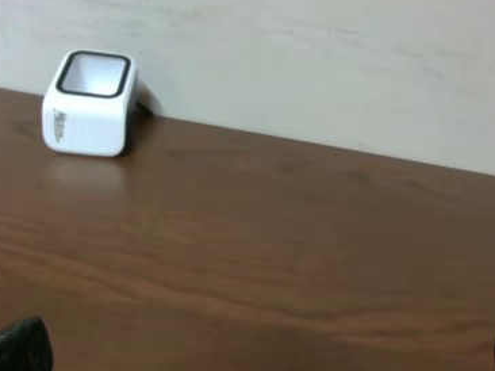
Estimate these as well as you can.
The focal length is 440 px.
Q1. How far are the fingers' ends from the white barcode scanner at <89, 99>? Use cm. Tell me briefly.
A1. About 43 cm straight-line.

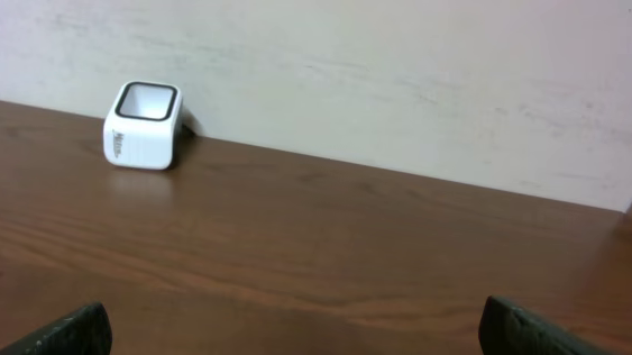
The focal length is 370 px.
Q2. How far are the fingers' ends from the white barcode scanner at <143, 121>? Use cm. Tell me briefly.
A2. About 43 cm straight-line.

